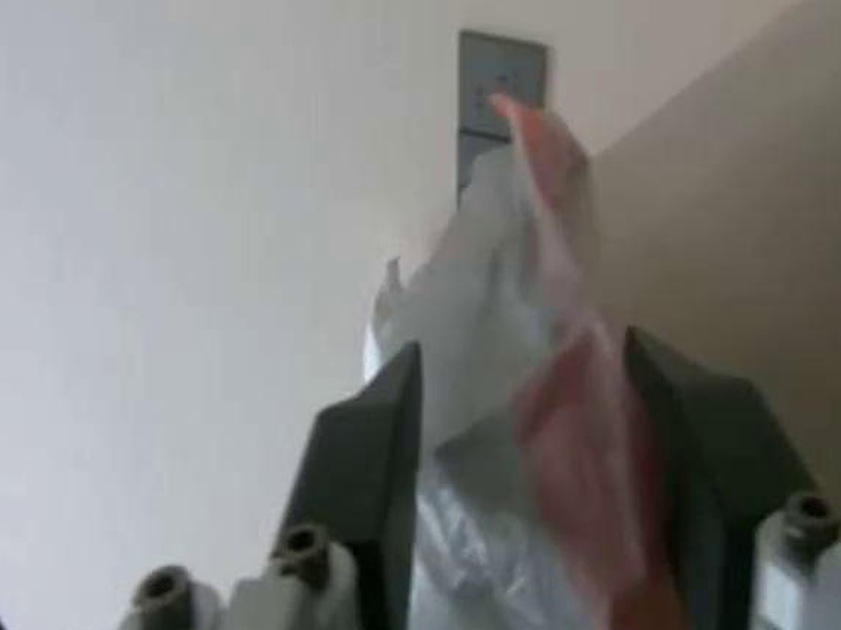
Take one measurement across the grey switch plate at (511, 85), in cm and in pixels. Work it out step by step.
Actual size ≈ 9.3 cm
Endpoints: (458, 85), (546, 85)
Apparent size = 546 − 458 = 88 px
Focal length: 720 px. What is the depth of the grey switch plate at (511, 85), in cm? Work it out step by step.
Distance = focal length × actual size / apparent size = 720 × 9.3 / 88 = 76.1 cm
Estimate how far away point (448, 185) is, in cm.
84.1
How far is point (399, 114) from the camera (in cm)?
80.7
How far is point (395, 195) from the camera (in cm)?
86.7
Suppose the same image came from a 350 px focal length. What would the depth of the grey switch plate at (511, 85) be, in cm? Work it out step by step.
Distance = focal length × actual size / apparent size = 350 × 9.3 / 88 = 37.0 cm
